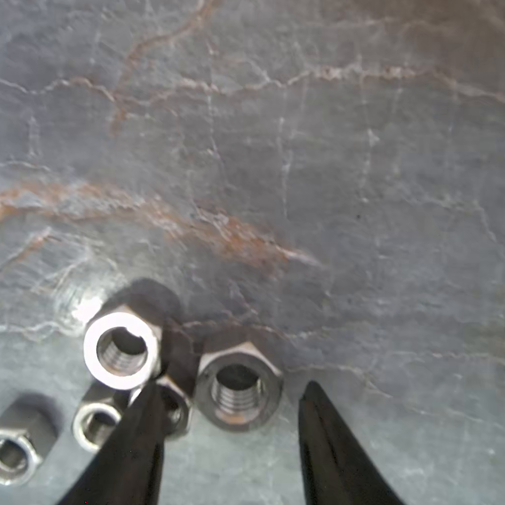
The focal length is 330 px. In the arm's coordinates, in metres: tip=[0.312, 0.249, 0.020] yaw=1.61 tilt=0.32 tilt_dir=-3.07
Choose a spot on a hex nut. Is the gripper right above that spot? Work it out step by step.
Hex nut: at (102, 407)
Going straight down, the gripper lands at: (230, 392)
Gap right in the picture ~ -0.038 m
Gap up in the picture ~ -0.004 m
Picture right, in the arm's axes = (cos(yaw), sin(yaw)) = (cos(1.61), sin(1.61)) = (-0.039, 0.999)
Picture up, in the arm's axes = (-sin(yaw), cos(yaw)) = (-0.999, -0.039)
Move = gap right * picture right + gap up * picture up = -0.038 * (-0.039, 0.999) + (-0.004) * (-0.999, -0.039) = (0.005, -0.038) m
New position = tip + move = (0.312, 0.249) + (0.005, -0.038) = (0.317, 0.211) m
Length of the move = sqrt(0.005**2 + (-0.038)**2) = 0.038 m
Lined up (within 0.02 m)? 0.038 >= 0.02, so no
